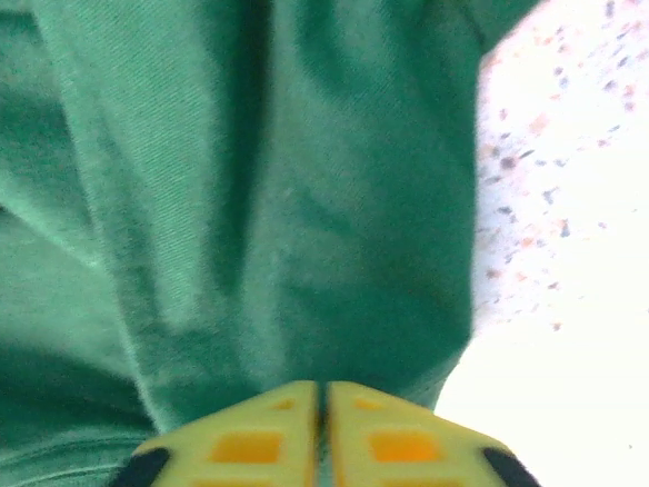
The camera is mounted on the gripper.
<question>Is the green t-shirt at 293,215 at less than 4.5 cm from the camera?</question>
<answer>No</answer>
<question>Say the depth of the spot at 353,65. Answer in a sentence.</question>
<answer>I'd estimate 9.1 cm.</answer>
<question>Give the 3D distance separating the spot at 353,65 and the green t-shirt at 293,215. Tell me briefly.</question>
<answer>About 3.5 cm, straight-line.</answer>
<question>So is the spot at 239,239 further from the camera than 5.3 cm, would you say?</question>
<answer>Yes</answer>
<question>Is distance camera to the spot at 72,219 smaller than 21 cm?</question>
<answer>Yes</answer>
